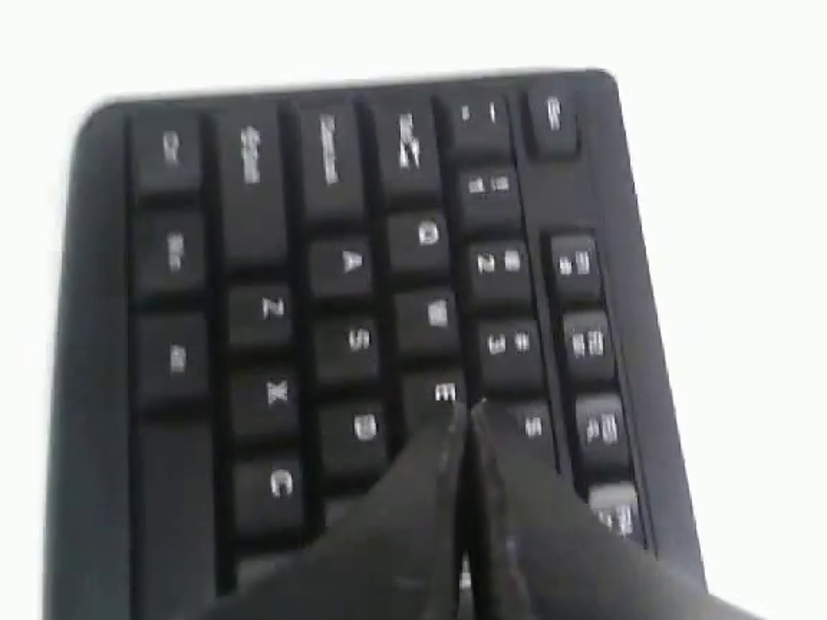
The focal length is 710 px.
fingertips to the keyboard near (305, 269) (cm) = 7
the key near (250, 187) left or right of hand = left
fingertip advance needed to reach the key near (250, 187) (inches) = 3
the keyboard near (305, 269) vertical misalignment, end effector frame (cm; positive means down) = -2
